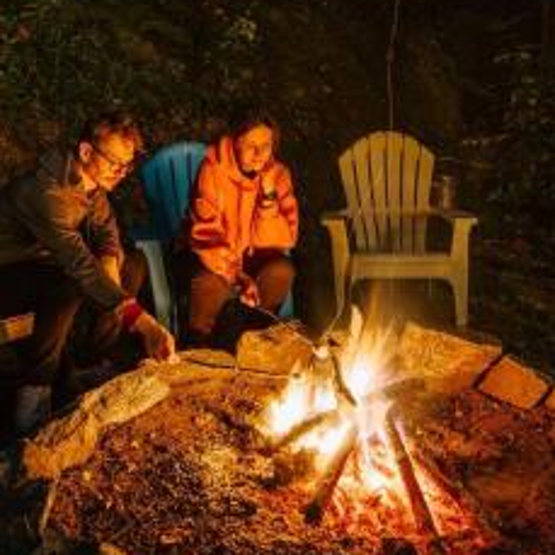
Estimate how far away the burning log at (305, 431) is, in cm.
304.5
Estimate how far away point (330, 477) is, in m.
2.789
